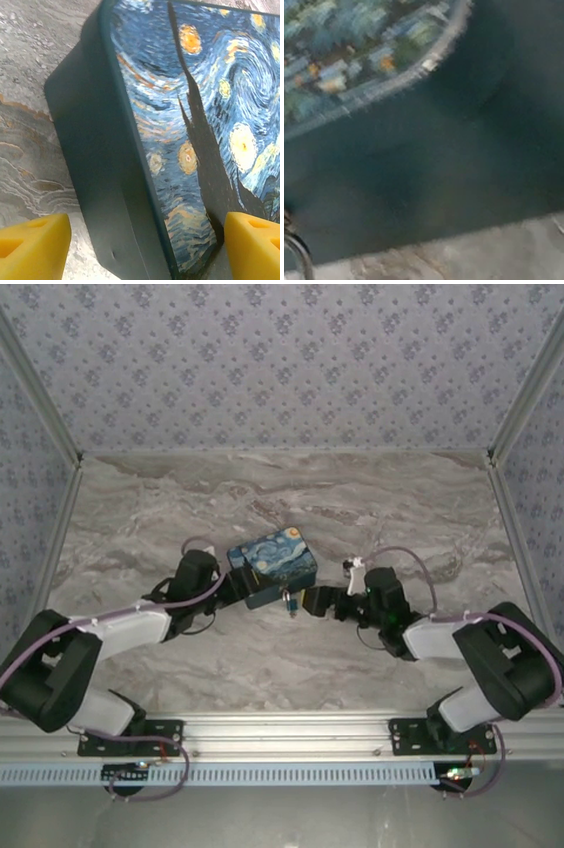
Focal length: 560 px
* **pixel (x=460, y=221) depth from viewpoint:** 15 cm
* **pixel (x=340, y=37) z-depth:** 11 cm
* **measured distance pixel (x=451, y=276) to pixel (x=415, y=156):** 6 cm
* **estimated 3D distance, pixel (x=429, y=222) to pixel (x=340, y=37):** 6 cm
* **depth reading for pixel (x=322, y=248):** 17 cm
